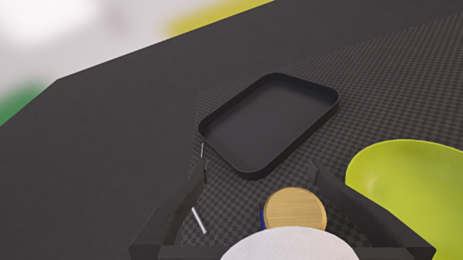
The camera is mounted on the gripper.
Along the direction of approach, how far does the bowl at pixel 416,188 lie ahead of the tips?
Options: 0.170 meters | 0.093 meters
0.093 meters
Work out how far the tray at pixel 268,123 is from the camera's viewpoint.
Options: 0.492 meters | 0.753 meters
0.492 meters
What's the left-right separation from the fingertips to the can at pixel 294,209?
Options: 0.045 meters to the left | 0.045 meters to the right
0.045 meters to the right
With respect to the gripper, is the driver bit at pixel 199,221 located on the left or on the right?
Options: right | left
left
